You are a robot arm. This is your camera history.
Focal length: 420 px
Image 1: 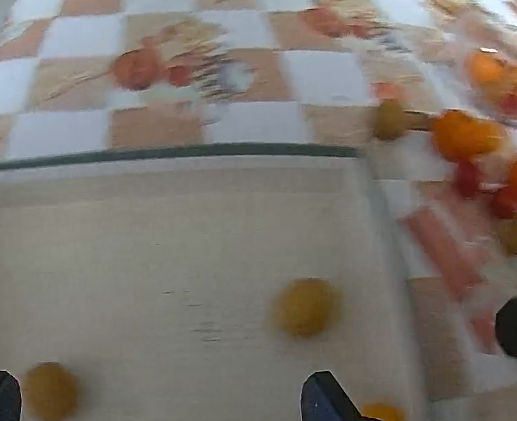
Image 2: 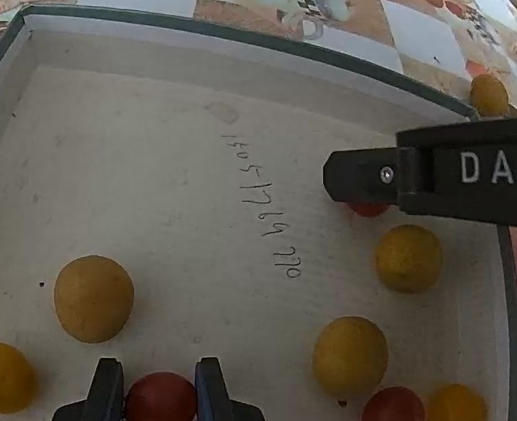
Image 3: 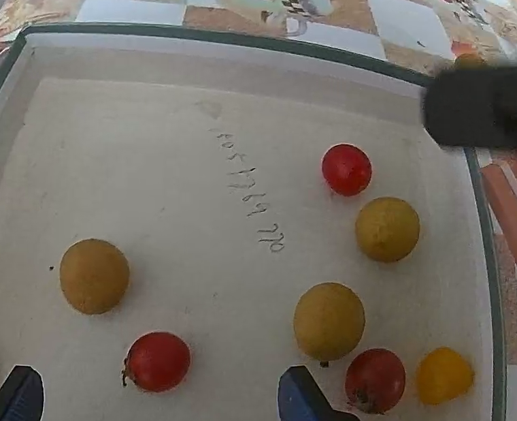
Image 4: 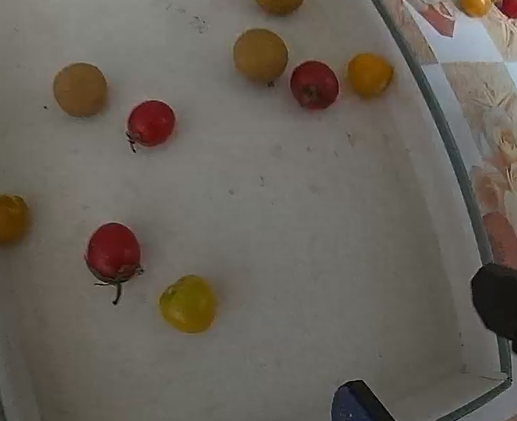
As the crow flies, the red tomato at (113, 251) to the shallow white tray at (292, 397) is 9.7 centimeters.
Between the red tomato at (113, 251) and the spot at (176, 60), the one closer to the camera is the red tomato at (113, 251).
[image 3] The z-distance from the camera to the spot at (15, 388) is 8.1 centimeters.
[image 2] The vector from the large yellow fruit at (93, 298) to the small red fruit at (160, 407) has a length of 3.6 centimeters.
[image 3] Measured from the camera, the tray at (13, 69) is 15.8 centimeters away.
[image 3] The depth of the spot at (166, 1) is 24.0 centimeters.
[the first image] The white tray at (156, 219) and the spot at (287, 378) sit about 10.2 centimeters from each other.
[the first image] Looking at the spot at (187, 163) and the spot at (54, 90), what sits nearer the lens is the spot at (187, 163).
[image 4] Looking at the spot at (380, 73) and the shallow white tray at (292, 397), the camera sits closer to the shallow white tray at (292, 397).
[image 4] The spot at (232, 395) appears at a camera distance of 16.4 centimeters.
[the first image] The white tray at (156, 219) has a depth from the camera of 21.0 centimeters.
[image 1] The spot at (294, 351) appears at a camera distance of 18.1 centimeters.
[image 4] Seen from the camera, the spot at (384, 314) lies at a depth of 18.3 centimeters.
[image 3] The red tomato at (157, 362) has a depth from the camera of 12.2 centimeters.
